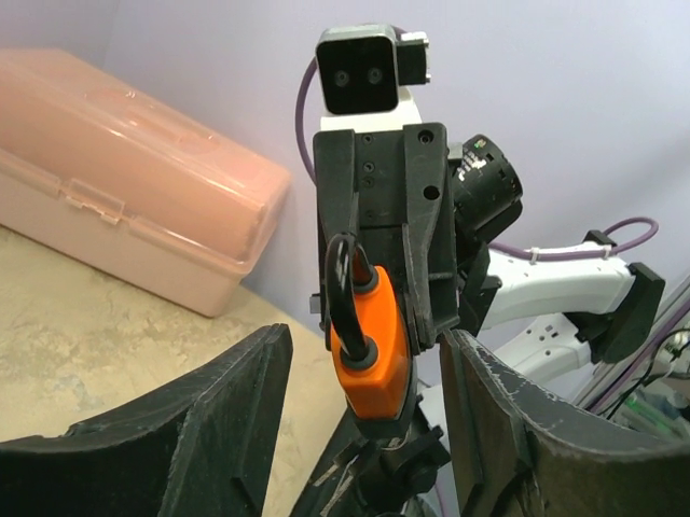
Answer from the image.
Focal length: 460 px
In the real scene, pixel <611, 212> and pixel <673, 310> are separated by 17.4 cm, point to point.
Pixel <635, 141> is more remote from the camera than pixel <484, 467> by 55.1 cm.
In the depth comparison of pixel <273, 36> and pixel <673, 310>, the closer one is pixel <673, 310>.
In the comparison between pixel <415, 225> and pixel <611, 212>, the closer to the camera is pixel <415, 225>.
